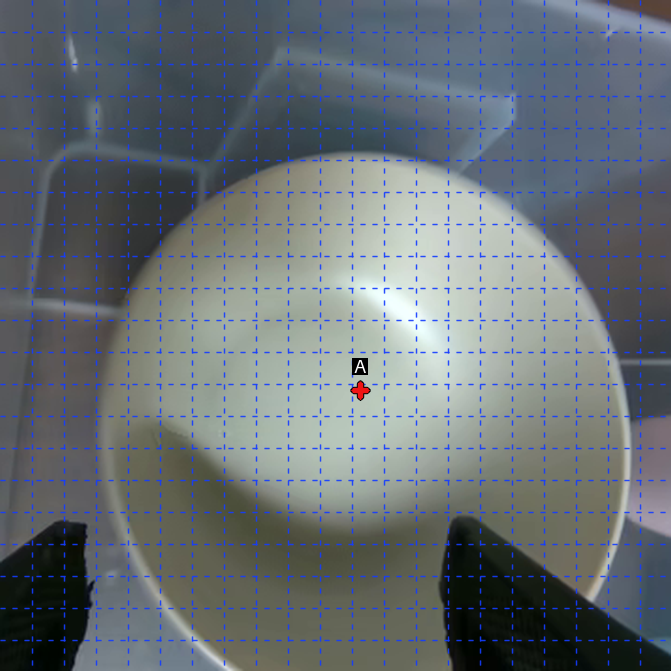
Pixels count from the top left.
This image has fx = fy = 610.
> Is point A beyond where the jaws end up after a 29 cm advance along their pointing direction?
Nope
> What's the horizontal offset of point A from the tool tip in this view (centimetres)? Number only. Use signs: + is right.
4.4
